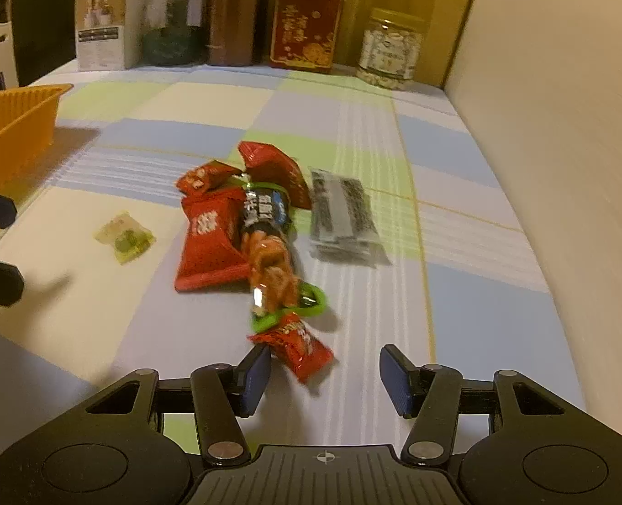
Prompt: depth check: the green-rimmed snack bag at [271, 251] vs the dark seaweed pack at [345, 221], which is farther
Response: the dark seaweed pack

Prompt: depth check: the spot at [150, 163] vs the yellow candy at [125, 237], which is farther
Response: the spot at [150, 163]

Prompt: depth check: the small red candy at [301, 347] vs the large red packet at [210, 246], which is farther
Response: the large red packet

Prompt: depth check: the spot at [255, 32] vs the wall at [577, 160], which is farther
Response: the spot at [255, 32]

Prompt: depth check: the spot at [392, 214] vs the spot at [260, 352], which is farther
Response: the spot at [392, 214]

